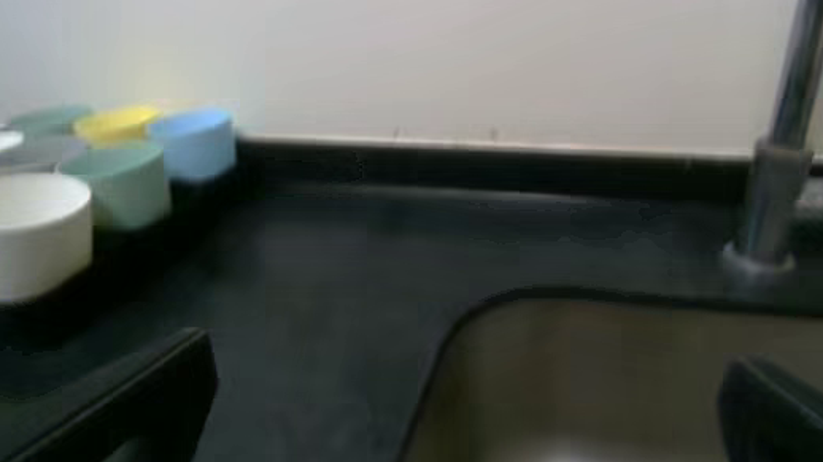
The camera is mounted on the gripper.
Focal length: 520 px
Right or left: which way to slide the gripper toward the tap at 795,102?
A) right
B) left

A) right

Given the gripper's current pointing direction, how far ahead of the fingertips is the tap at 795,102?
A) 0.508 m
B) 0.251 m
C) 0.357 m
D) 0.176 m

B) 0.251 m

